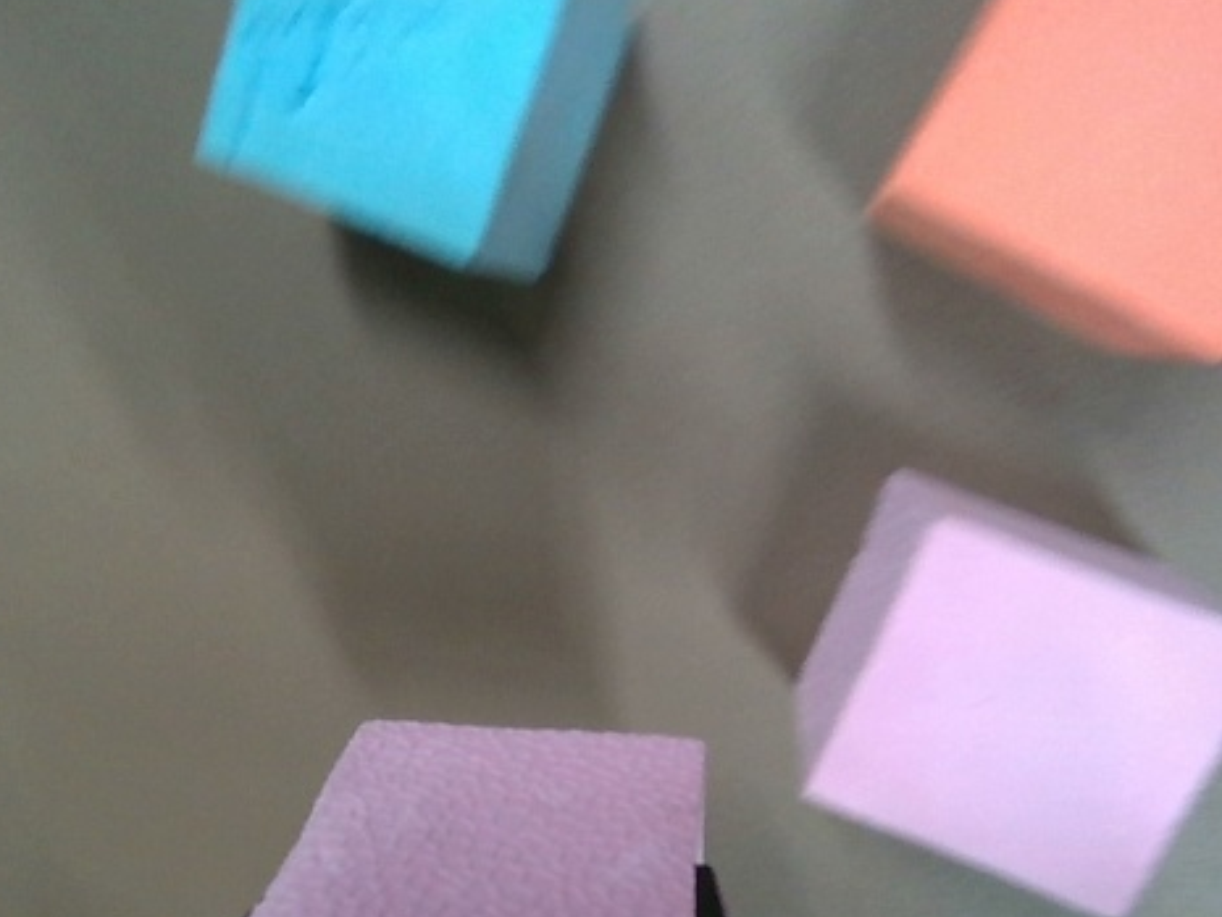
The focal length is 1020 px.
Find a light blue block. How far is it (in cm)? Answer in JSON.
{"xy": [411, 80], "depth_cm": 18.2}
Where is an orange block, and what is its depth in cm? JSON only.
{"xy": [1160, 116], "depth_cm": 15.8}
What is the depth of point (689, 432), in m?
0.242
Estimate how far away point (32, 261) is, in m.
0.269
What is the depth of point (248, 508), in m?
0.272
